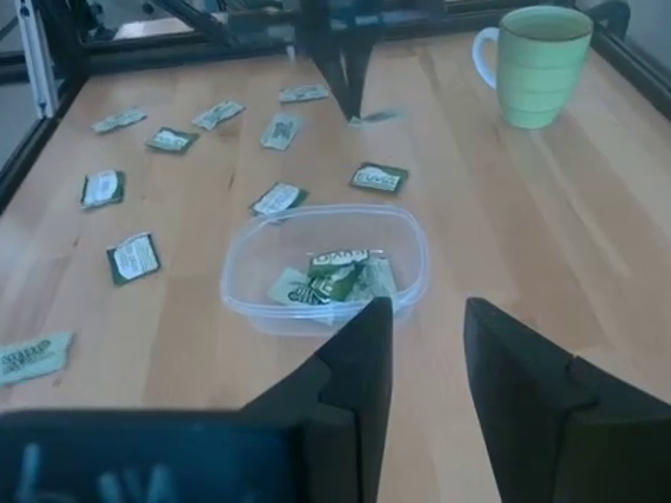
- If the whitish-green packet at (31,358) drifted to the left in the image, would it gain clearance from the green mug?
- yes
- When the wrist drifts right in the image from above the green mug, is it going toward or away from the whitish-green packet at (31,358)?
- away from
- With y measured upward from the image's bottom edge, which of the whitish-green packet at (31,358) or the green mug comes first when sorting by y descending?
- the green mug
